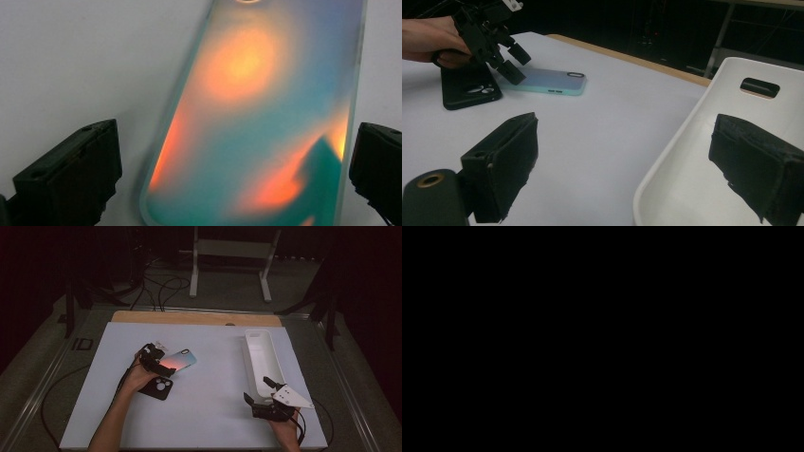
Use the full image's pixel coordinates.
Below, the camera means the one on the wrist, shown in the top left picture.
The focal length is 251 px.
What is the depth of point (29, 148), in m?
0.11
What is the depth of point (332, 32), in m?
0.13
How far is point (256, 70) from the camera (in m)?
0.12
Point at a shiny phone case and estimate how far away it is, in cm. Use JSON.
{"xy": [256, 127], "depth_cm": 11.2}
